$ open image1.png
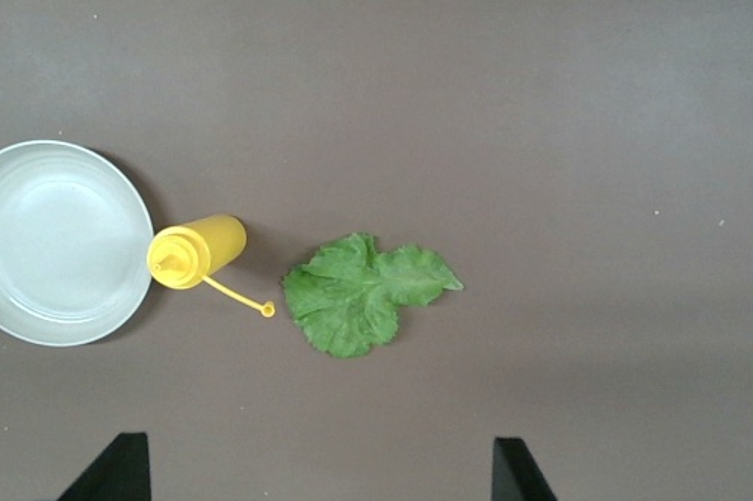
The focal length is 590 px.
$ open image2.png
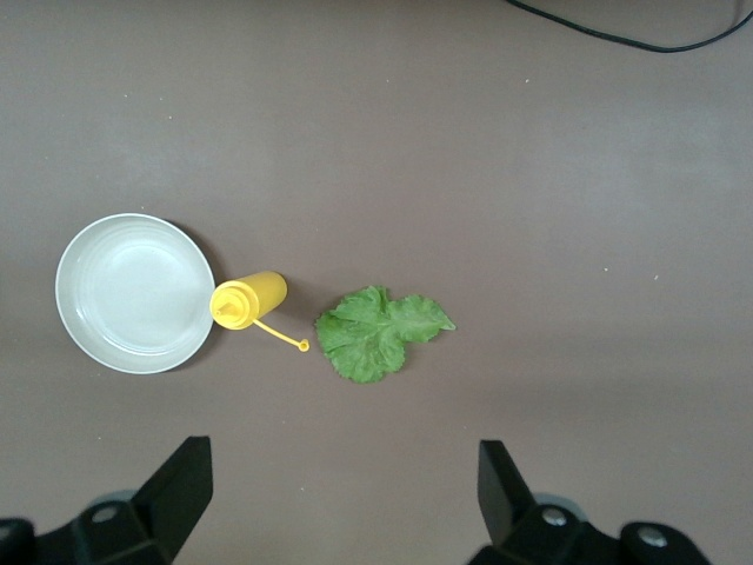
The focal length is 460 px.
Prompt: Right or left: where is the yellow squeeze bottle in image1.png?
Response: left

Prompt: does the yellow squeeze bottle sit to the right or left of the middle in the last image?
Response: left

